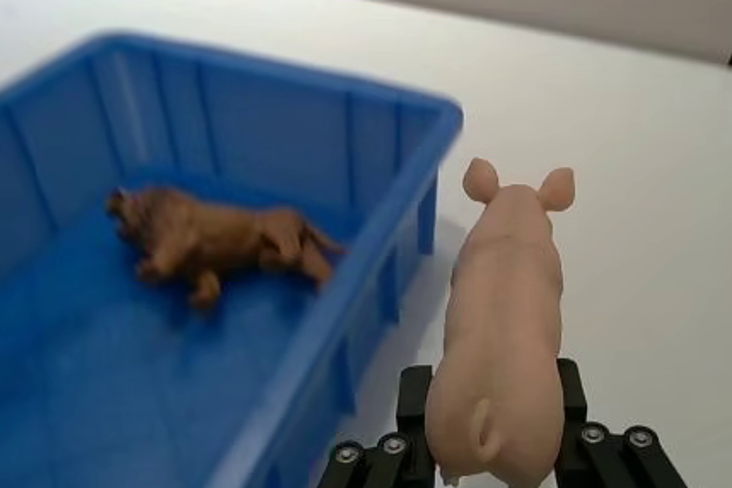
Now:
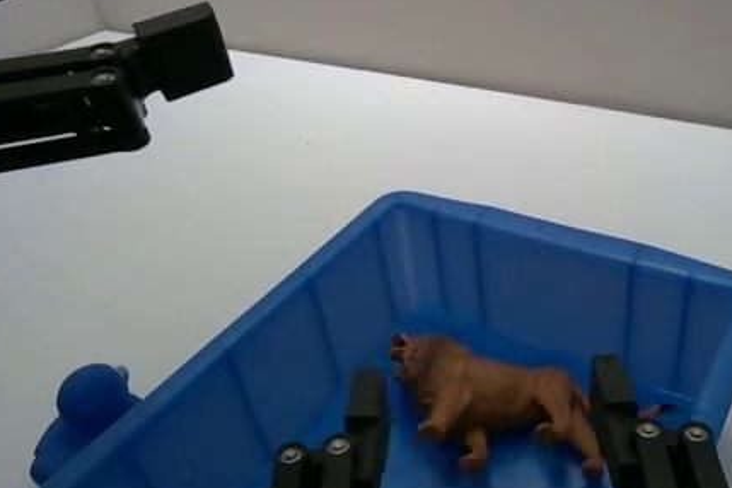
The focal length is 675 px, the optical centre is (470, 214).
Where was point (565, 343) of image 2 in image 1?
[296, 183]
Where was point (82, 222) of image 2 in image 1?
out of view
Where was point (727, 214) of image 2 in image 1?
[459, 85]
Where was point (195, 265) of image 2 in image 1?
out of view
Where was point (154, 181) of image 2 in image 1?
out of view
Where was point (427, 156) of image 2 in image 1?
[168, 30]
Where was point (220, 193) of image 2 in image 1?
out of view
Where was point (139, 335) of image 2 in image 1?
out of view
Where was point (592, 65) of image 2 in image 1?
out of view
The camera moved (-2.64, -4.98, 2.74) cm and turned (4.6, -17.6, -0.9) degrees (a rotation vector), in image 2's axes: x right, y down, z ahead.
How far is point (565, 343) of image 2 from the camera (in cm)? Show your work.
Same point in image 1: (296, 183)
Lens distortion: small
Corrected for the turn = (296, 183) rotated by (-4.6, 17.6, 0.9) degrees = (507, 237)
Disparity in y = 237 - 343 = -106 px
Pixels from centre = 237 - 214 = 23 px
Depth = (focal length * move down - pixels from centre * move ahead) / disparity = (675 * (-4.98) - 23 * 2.74) / (-106) = (-3361.5 - 63.02) / (-106) = -3424.52 / (-106) = 32.3 cm
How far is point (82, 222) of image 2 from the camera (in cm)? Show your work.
Same point in image 1: out of view, so can't triangulate
Estimated depth ≈ 47.2 cm
